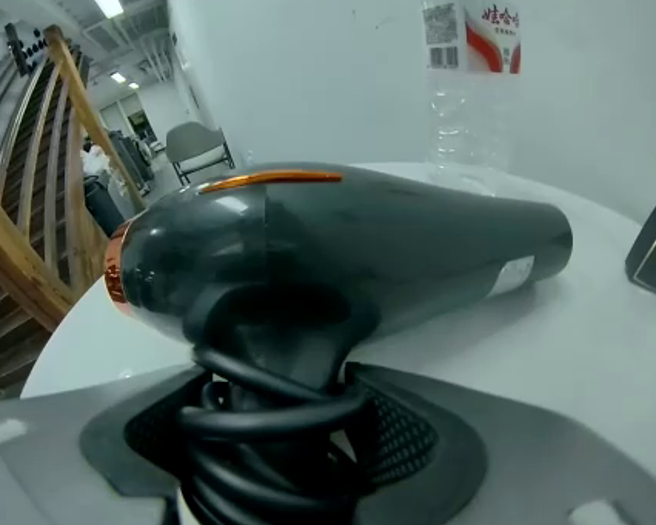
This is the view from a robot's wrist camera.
[request] Order point <314, 279> and point <127, 157> by distance to the camera: which is closest? Tell me briefly.
[reply] Point <314, 279> is closer to the camera.
[request] Judging from the image, how far is the barrel @ <370, 240> from point <314, 279>? Tell me briefly.
[reply] About 2.5 cm, straight-line.
[request] Depth to point <131, 50>, please. Tell me briefly.
[reply] It's about 212.9 cm away.
[request] How far is point <276, 248> from point <119, 390>? Tell me briefly.
[reply] 7.5 cm or so.
[request] Estimate depth: point <119, 390>. Tell me briefly.
[reply] Its depth is about 5.5 cm.
